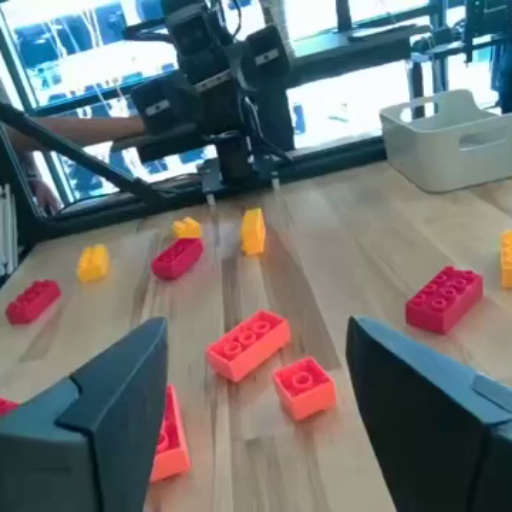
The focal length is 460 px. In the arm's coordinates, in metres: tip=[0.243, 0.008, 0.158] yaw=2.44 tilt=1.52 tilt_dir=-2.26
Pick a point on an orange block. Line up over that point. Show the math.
Orange block: at (253, 342)
Going straight down, the gripper lands: below the picture
Error right in the picture ≈ -0.016 m
Error up in the picture ≈ 0.211 m
Picture right, in the arm's axes = (cos(yaw), sin(yaw)) = (cos(2.44), sin(2.44)) = (-0.764, 0.645)
Picture up, in the arm's axes = (-sin(yaw), cos(yaw)) = (-0.645, -0.764)
Move = error right · picture right + error up · picture up = -0.016 · (-0.764, 0.645) + 0.211 · (-0.645, -0.764) = (-0.124, -0.172) m
New position = tip + move = (0.243, 0.008) + (-0.124, -0.172) = (0.119, -0.164) m
Distance to move = √((-0.124)² + (-0.172)²) = 0.212 m
Already lined up (within 0.02 m)? 0.212 ≥ 0.02, so no
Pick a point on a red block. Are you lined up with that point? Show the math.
Red block: at (448, 296)
Going straight down, the gripper lands: below the picture
Error right in the picture ≈ 0.139 m
Error up in the picture ≈ 0.222 m
Picture right, in the arm's axes = (cos(yaw), sin(yaw)) = (cos(2.44), sin(2.44)) = (-0.764, 0.645)
Picture up, in the arm's axes = (-sin(yaw), cos(yaw)) = (-0.645, -0.764)
Move = error right · picture right + error up · picture up = 0.139 · (-0.764, 0.645) + 0.222 · (-0.645, -0.764) = (-0.249, -0.080) m
New position = tip + move = (0.243, 0.008) + (-0.249, -0.080) = (-0.006, -0.072) m
Distance to move = √((-0.249)² + (-0.080)²) = 0.262 m
Lined up (within 0.02 m)? 0.262 ≥ 0.02, so no
